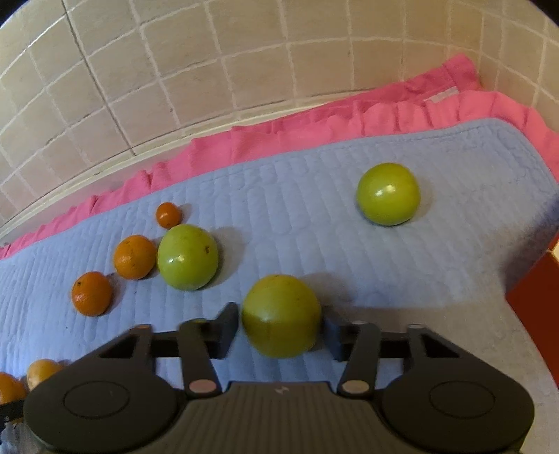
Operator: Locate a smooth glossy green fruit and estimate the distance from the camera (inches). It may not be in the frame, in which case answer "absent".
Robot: 281,316, 4.7 in
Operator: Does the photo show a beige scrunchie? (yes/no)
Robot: No
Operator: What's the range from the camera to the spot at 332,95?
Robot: That's 11.3 in.
